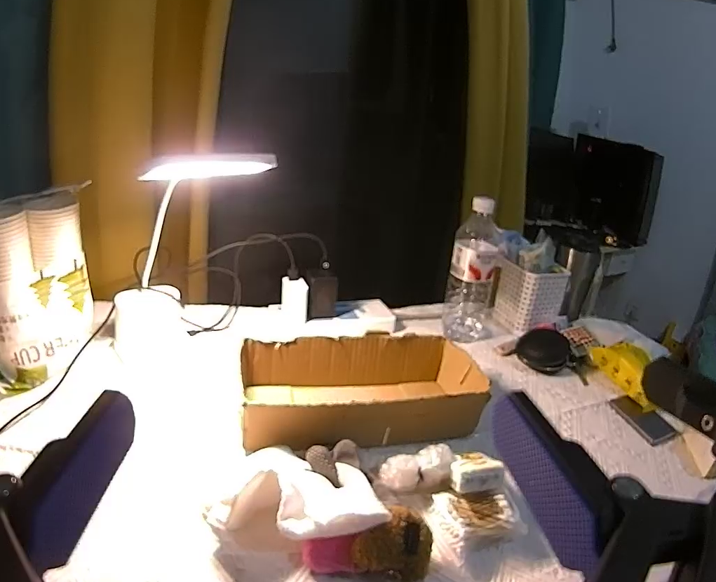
The scene depth at pixel (520,97) is one hundred twelve centimetres.
The camera is separated from the desk lamp @ (208,169) by thirty-nine centimetres.
In camera coordinates, the white cloth @ (306,505) has a depth of twenty-eight centimetres.
The distance between the camera and pixel (200,252) comes out to seventy-four centimetres.
The vector from the desk lamp @ (208,169) to the white cloth @ (306,505) has a length of thirty-one centimetres.
The depth of pixel (217,301) is ninety centimetres.
